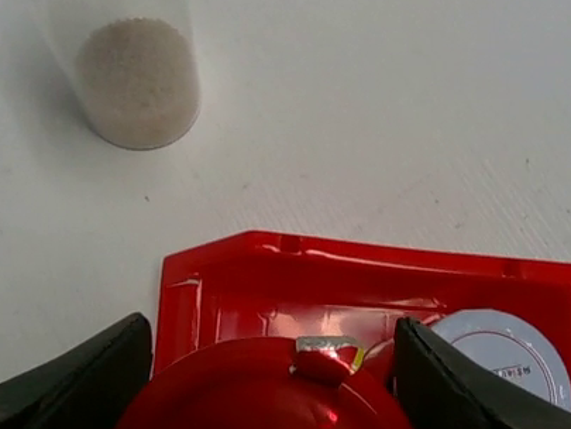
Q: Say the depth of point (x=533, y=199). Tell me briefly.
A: Roughly 313 millimeters.
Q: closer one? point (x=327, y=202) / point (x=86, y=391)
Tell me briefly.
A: Going with point (x=86, y=391).
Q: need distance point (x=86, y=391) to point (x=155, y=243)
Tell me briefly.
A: It's about 195 millimeters.
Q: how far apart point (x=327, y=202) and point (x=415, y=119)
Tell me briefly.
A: Around 74 millimeters, point to point.
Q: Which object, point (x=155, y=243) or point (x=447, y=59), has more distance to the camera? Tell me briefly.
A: The more distant is point (x=447, y=59).
